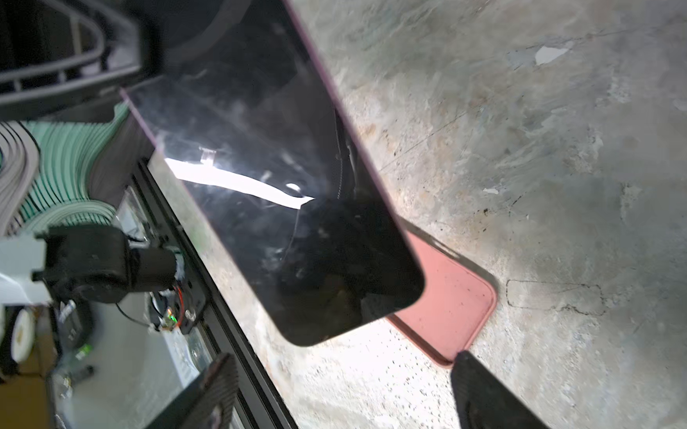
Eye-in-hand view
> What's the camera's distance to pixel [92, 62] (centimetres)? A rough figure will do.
~9 cm
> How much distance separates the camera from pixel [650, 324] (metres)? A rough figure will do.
~0.16 m
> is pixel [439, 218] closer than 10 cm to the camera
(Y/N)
N
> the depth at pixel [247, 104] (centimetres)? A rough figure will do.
~9 cm
